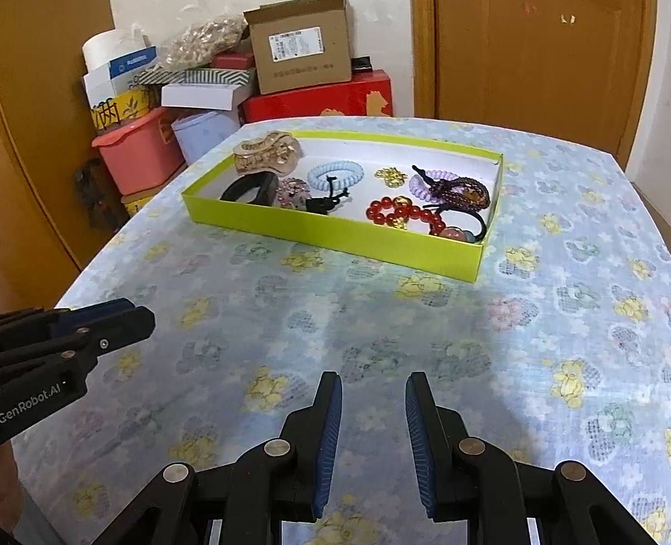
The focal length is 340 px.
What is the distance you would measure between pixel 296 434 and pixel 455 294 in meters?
0.16

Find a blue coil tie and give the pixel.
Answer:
(332, 168)

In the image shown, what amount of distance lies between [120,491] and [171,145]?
924 millimetres

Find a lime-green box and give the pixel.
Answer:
(330,236)

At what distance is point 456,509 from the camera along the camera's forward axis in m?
0.06

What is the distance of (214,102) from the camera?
2.359ft

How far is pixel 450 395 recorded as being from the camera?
158 millimetres

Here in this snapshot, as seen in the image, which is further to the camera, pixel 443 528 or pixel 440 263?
pixel 440 263

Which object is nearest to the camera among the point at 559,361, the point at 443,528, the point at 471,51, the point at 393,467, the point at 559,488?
the point at 559,488

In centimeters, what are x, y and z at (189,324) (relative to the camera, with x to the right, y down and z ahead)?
(-10.4, 3.5, 22.2)

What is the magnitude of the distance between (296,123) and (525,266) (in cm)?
41.1

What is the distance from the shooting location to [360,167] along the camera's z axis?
337 millimetres

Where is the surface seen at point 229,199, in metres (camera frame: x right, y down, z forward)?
(-0.107, -0.074, 0.323)

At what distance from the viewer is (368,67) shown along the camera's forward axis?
0.86 m

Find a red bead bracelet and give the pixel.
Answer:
(401,214)

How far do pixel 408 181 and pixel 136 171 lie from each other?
2.727ft

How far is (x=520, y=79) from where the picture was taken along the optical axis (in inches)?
32.17

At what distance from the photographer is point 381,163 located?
345mm

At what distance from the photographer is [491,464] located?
0.06 metres

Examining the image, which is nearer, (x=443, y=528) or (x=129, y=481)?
(x=443, y=528)
